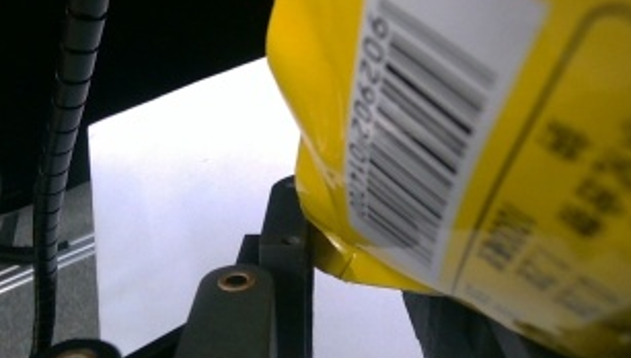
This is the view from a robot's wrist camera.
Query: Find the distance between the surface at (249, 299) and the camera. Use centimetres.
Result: ~6.9 cm.
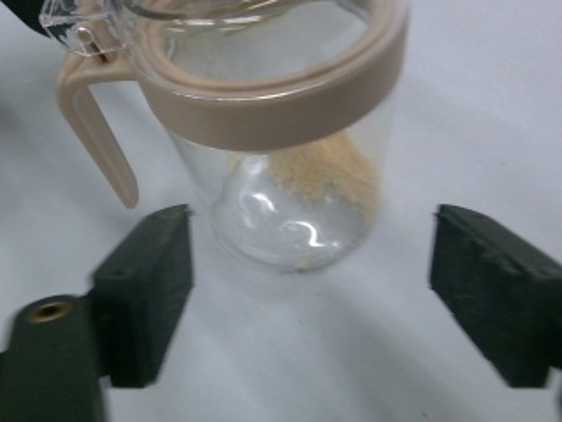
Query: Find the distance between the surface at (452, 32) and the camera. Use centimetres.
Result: ~23.7 cm.
